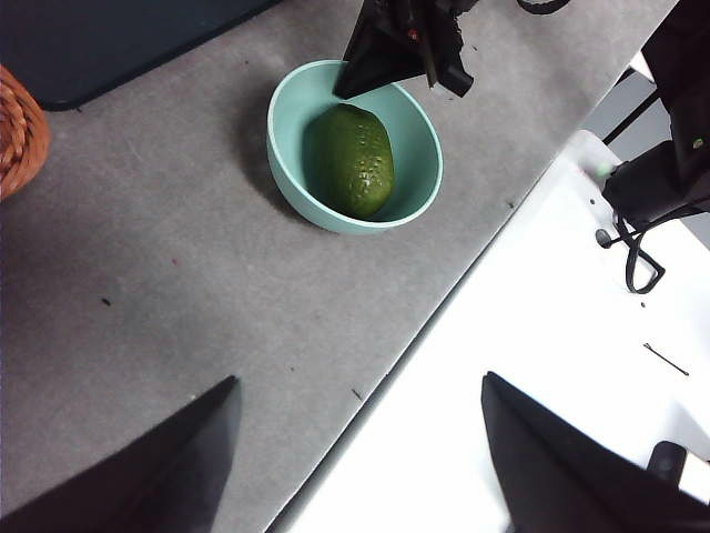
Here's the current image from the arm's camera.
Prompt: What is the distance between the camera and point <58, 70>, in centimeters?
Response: 30.7 cm from the camera.

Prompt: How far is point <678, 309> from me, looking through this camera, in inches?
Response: I'd say 19.1 in.

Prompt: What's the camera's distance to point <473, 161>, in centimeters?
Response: Roughly 43.4 cm from the viewpoint.

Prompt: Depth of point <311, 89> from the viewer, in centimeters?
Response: The depth is 33.8 cm.

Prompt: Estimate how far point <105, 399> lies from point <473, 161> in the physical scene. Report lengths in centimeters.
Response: About 32.6 cm, straight-line.

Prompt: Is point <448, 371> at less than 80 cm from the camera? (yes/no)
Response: yes

